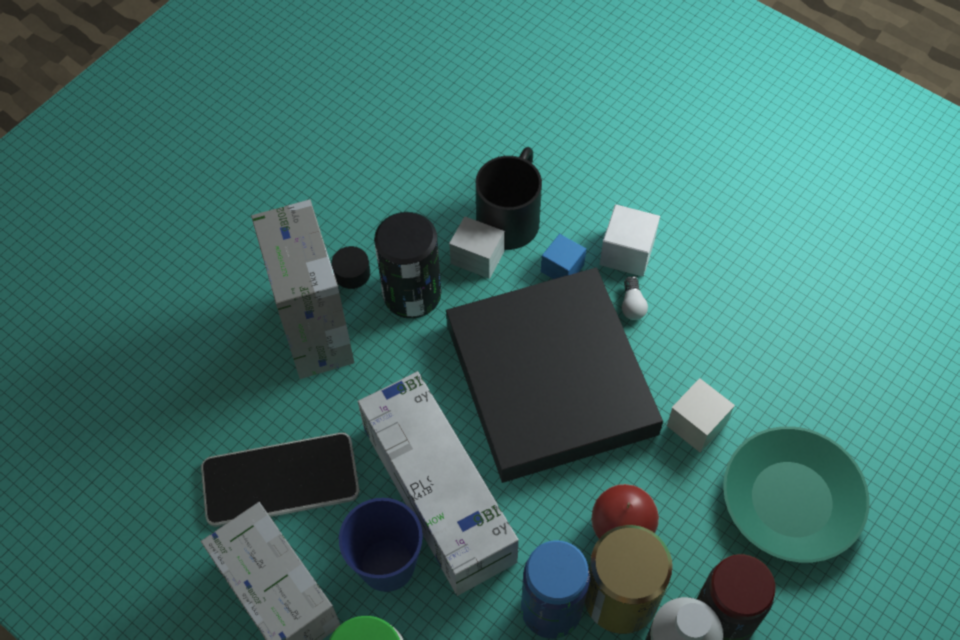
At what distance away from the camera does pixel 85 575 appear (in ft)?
3.902

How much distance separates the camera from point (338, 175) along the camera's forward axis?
1.429 m

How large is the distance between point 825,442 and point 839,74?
0.522 meters

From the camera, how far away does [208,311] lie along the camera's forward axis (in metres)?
1.338

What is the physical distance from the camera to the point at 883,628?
3.789 feet

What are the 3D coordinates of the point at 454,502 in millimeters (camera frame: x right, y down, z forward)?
(-25, 177, 1149)

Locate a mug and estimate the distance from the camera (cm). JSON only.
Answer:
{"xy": [508, 191], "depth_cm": 139.6}

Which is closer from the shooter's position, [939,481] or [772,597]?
[772,597]

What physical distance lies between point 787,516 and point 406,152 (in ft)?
2.025

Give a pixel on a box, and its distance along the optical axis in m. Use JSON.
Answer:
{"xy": [304, 288], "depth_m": 1.159}

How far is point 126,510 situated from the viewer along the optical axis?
1223 mm

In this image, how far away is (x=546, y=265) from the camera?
1.338m

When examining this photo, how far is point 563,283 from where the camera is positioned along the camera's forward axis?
1.308 m

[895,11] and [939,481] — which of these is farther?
[895,11]

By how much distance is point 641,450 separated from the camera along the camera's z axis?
4.099 ft

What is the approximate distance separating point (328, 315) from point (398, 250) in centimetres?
10.1

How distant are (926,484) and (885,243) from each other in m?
0.297

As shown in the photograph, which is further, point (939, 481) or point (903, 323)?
point (903, 323)

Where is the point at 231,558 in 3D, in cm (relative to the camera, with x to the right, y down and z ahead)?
(-23.5, 22.6, 112.3)
